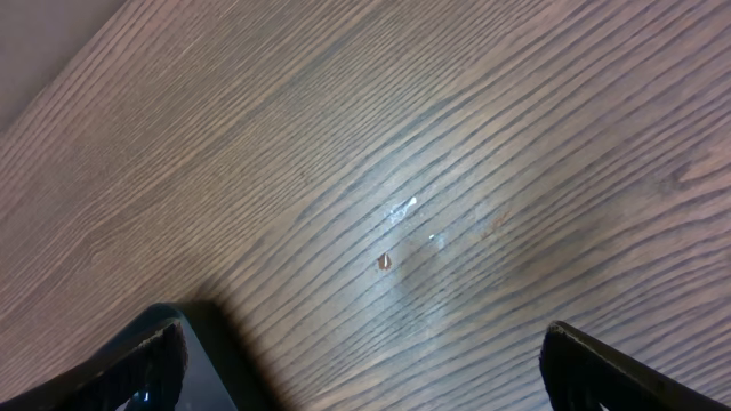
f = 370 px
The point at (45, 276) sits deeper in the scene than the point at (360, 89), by 8.0 cm.
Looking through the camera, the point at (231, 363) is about 26.0 cm away.
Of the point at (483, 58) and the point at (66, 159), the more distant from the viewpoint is the point at (66, 159).
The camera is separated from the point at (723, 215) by 20.4 cm.
